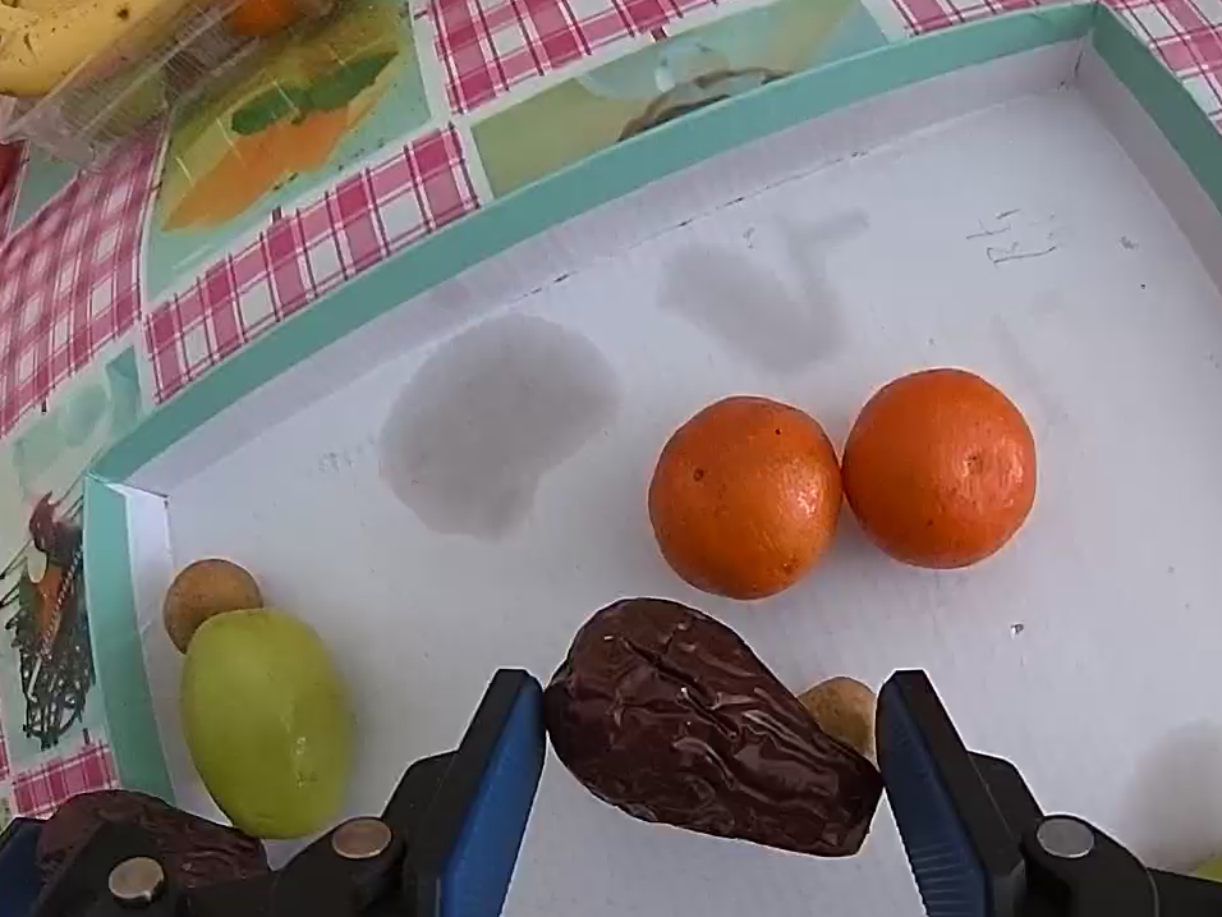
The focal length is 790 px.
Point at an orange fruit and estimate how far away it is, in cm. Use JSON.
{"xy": [937, 459], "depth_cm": 12.5}
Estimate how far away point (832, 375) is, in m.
0.162
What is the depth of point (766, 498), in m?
0.128
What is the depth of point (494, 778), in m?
0.090
